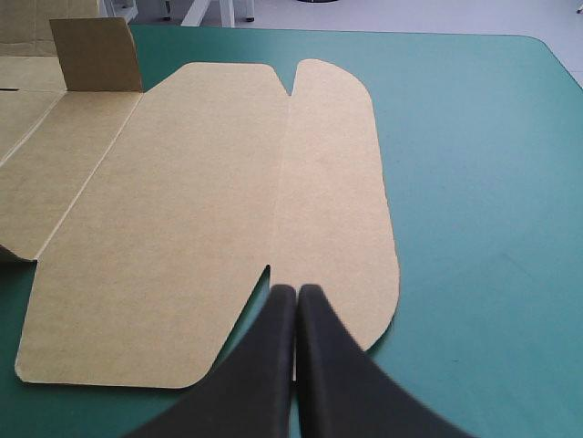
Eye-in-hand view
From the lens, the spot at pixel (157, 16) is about 2886 mm away.
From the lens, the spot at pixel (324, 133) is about 490 mm away.
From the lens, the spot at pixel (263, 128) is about 496 mm away.
